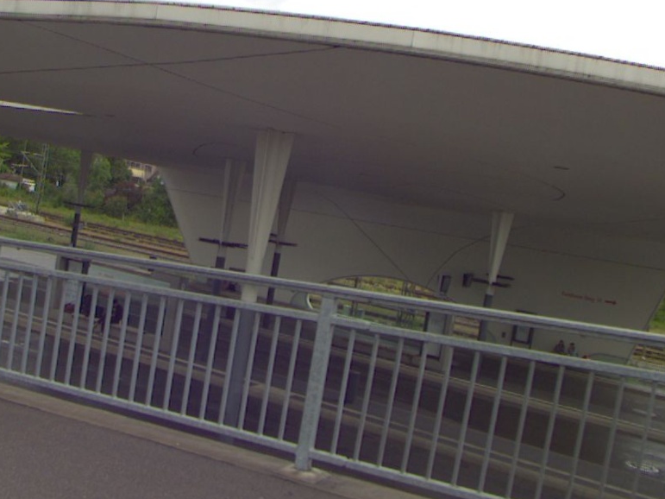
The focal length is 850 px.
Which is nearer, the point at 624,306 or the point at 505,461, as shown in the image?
the point at 505,461

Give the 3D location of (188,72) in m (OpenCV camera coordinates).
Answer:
(-2.17, -2.56, 12.61)

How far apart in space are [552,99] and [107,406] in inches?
552

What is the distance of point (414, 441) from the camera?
23318 millimetres

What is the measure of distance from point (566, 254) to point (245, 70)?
34590 mm

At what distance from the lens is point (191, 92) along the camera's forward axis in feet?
44.2

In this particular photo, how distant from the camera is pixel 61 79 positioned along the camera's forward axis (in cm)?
1445

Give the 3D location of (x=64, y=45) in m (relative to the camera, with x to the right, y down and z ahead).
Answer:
(-4.17, -3.06, 12.80)

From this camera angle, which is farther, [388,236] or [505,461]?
[388,236]

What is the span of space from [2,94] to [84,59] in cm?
519

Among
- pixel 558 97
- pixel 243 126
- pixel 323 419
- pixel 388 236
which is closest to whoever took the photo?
pixel 558 97

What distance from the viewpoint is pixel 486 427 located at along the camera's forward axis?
1085 inches

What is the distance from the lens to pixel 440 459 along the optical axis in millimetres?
22357

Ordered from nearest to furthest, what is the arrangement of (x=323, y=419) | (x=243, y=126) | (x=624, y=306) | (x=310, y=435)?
(x=243, y=126) → (x=310, y=435) → (x=323, y=419) → (x=624, y=306)

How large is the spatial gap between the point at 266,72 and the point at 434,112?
8.16ft

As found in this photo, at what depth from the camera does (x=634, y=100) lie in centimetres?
1147

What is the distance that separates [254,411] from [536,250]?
24.9 m

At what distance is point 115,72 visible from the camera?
13.4 meters

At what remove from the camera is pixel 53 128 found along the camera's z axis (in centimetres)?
3051

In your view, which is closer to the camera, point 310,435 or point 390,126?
point 390,126

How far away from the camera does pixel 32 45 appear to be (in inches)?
516

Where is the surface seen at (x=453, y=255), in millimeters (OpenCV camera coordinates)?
(6201, 303, 46441)

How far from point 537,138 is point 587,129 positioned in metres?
0.77
